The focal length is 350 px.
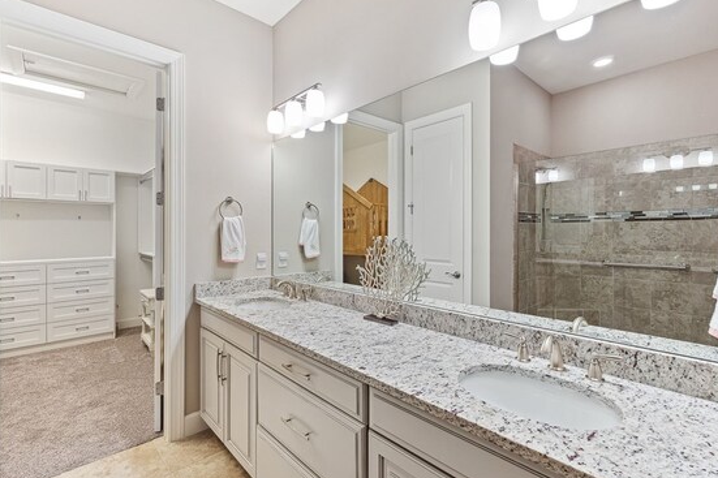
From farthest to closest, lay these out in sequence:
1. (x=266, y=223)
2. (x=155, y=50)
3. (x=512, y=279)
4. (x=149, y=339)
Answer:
(x=149, y=339) → (x=266, y=223) → (x=155, y=50) → (x=512, y=279)

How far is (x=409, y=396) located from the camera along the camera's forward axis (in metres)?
0.93

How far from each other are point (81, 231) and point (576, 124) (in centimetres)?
514

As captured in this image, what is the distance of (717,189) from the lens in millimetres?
932

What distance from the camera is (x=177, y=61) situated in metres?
2.09

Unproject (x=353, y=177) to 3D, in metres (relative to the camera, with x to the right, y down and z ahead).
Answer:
(-0.03, -0.36, 2.03)

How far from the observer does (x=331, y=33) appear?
82.9 inches

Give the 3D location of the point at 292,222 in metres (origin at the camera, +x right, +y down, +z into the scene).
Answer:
(-0.48, -0.13, 2.50)

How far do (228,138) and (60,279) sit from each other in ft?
9.83

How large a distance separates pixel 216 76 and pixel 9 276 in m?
3.21

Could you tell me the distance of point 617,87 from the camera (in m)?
1.10

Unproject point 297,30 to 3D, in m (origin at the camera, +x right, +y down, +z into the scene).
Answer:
(-0.43, -1.45, 2.36)

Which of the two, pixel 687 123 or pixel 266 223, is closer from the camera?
pixel 687 123

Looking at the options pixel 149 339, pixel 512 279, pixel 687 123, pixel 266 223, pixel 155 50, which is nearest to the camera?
pixel 687 123

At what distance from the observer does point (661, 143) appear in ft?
3.32

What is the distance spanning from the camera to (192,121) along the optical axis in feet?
7.11

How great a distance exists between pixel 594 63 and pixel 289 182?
1.88 m

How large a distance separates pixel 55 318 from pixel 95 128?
7.42ft

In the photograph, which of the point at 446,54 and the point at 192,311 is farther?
the point at 192,311

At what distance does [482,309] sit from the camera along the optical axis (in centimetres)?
144

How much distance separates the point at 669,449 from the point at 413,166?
1278mm

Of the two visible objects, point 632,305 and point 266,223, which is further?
point 266,223

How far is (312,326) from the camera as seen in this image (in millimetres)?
1601
